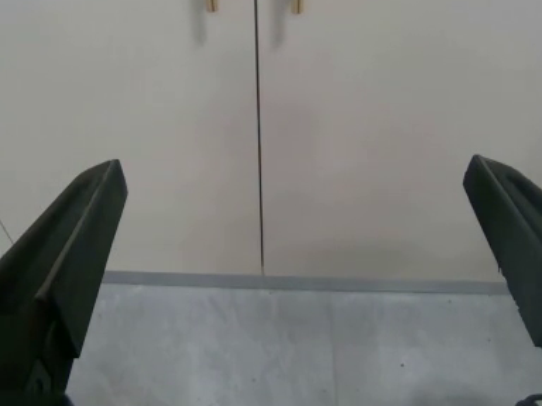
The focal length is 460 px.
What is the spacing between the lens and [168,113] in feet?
1.768

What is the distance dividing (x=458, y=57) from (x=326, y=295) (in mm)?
498

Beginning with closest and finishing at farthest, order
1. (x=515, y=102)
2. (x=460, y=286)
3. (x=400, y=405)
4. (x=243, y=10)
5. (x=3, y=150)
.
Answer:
(x=243, y=10) < (x=515, y=102) < (x=3, y=150) < (x=400, y=405) < (x=460, y=286)

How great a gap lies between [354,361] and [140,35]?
587 millimetres

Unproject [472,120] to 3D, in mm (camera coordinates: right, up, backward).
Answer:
(234, 96, -535)

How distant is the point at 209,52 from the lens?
483 millimetres

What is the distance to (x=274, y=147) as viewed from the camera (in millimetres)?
570

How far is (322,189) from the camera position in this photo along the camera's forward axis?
0.618 m

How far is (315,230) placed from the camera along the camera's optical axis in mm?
676

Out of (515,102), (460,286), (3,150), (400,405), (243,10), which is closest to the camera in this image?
(243,10)

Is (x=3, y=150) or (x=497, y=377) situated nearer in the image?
(x=3, y=150)

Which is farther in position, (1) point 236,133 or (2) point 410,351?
(2) point 410,351

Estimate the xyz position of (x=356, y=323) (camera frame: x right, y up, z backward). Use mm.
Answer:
(147, -210, -804)

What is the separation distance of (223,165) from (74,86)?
200 mm

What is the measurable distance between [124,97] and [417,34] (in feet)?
1.075

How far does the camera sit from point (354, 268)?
0.737 metres

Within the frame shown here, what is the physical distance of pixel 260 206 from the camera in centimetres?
64.5

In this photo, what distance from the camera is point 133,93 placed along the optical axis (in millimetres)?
522

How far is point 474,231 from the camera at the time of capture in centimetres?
67.0

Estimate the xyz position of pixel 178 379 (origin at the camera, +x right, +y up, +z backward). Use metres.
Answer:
(-0.149, -0.284, -0.735)

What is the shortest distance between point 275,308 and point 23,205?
445 mm

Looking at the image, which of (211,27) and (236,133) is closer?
(211,27)

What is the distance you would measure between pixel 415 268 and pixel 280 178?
287mm
